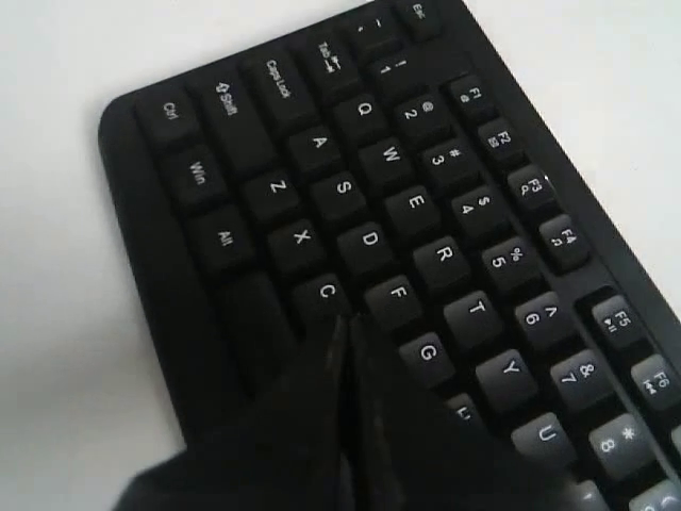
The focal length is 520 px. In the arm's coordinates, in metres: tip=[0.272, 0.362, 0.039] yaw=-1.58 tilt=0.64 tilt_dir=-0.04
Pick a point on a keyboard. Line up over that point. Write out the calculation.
Keyboard: pixel (363, 164)
Spot straight below the gripper: (339, 382)
Gap right in the image: about 0.006 m
Gap up in the image: about 0.069 m
Image right, in the arm's axes = (cos(yaw), sin(yaw)) = (cos(-1.58), sin(-1.58)) = (-0.009, -1.000)
Image up, in the arm's axes = (-sin(yaw), cos(yaw)) = (1.000, -0.009)
Move = gap right * image right + gap up * image up = 0.006 * (-0.009, -1.000) + 0.069 * (1.000, -0.009) = (0.069, -0.007) m
Target = tip + move = (0.272, 0.362) + (0.069, -0.007) = (0.341, 0.355) m
Length of the move = sqrt(0.069^2 + (-0.007)^2) = 0.069 m
Lined up to begin with (within 0.02 m)? 0.069 >= 0.02, so no
